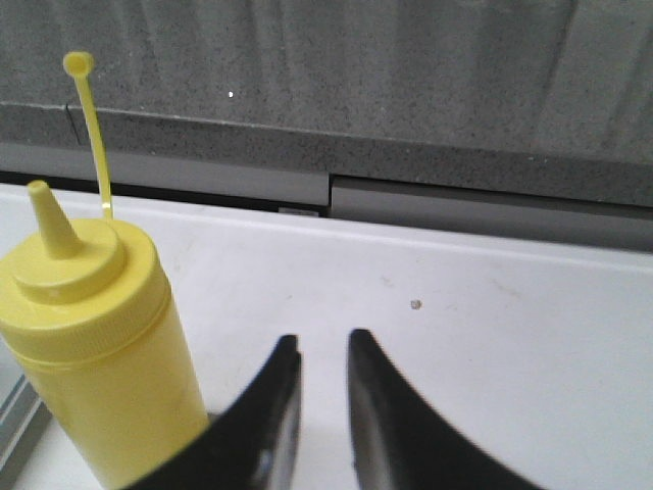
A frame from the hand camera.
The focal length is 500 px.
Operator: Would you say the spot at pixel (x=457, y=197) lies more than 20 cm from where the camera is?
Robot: yep
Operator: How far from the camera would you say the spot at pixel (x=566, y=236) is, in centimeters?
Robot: 44.5 cm
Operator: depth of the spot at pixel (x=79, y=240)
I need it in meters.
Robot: 0.183 m
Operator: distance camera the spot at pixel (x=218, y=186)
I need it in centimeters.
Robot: 47.6 cm
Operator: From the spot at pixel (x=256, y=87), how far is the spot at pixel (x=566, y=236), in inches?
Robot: 12.1 in
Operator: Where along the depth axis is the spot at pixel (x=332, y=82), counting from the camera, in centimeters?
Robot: 47.1 cm
